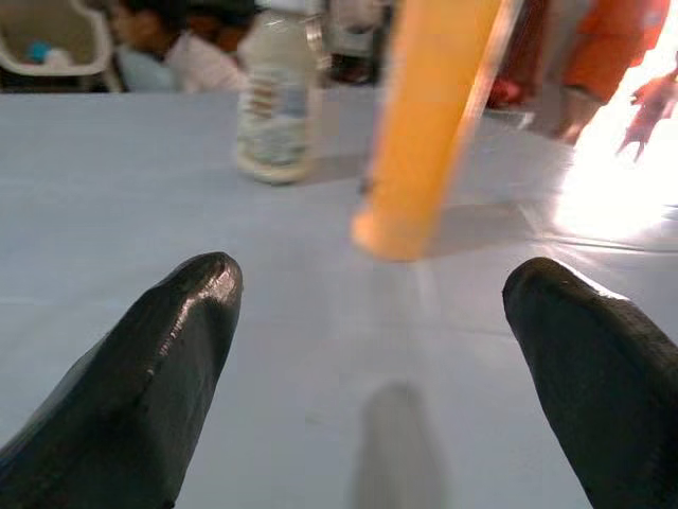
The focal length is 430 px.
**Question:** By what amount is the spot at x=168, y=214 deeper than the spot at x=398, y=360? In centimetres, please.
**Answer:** 7.4

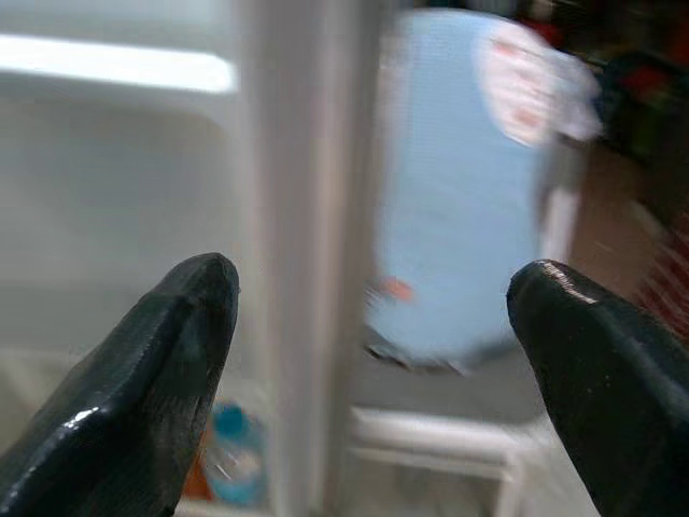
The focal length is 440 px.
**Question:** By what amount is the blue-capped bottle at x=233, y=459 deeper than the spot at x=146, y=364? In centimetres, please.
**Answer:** 38.1

